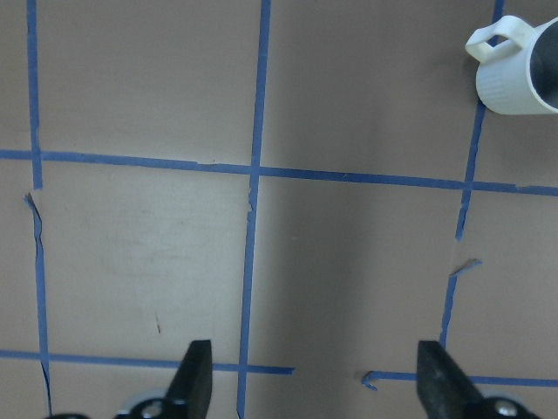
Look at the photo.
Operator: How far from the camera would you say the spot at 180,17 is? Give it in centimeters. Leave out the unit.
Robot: 42.6
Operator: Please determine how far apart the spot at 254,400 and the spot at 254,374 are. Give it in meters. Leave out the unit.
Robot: 0.033
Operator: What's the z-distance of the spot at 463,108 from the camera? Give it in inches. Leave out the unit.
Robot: 17.5
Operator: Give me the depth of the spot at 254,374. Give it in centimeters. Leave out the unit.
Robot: 47.8
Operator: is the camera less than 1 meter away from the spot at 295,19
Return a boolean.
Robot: True
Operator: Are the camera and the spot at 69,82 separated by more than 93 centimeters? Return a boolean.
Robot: False
